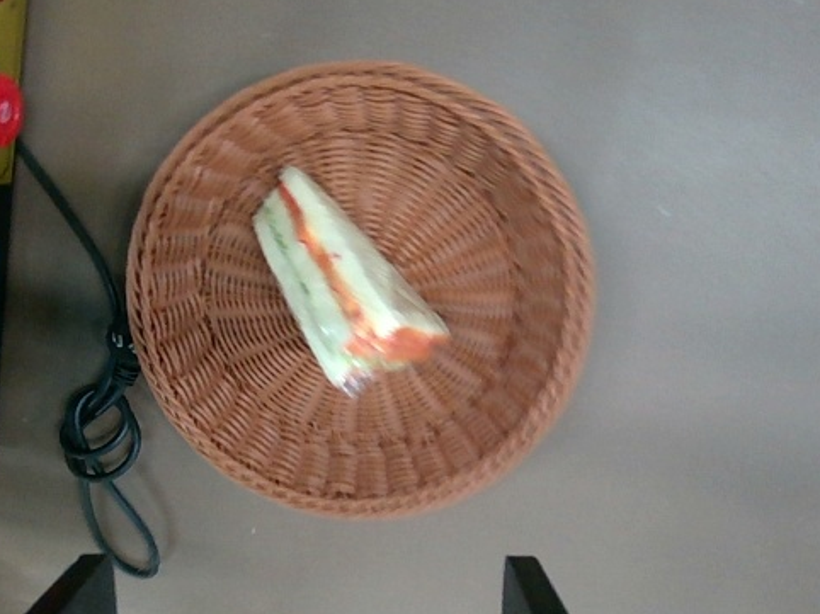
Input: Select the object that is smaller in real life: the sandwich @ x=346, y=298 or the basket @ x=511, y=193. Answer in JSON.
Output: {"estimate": "sandwich"}
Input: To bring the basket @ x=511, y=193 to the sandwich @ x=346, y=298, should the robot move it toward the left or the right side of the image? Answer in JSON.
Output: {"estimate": "left"}
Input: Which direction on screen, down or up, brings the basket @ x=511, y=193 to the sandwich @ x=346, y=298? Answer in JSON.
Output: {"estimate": "down"}
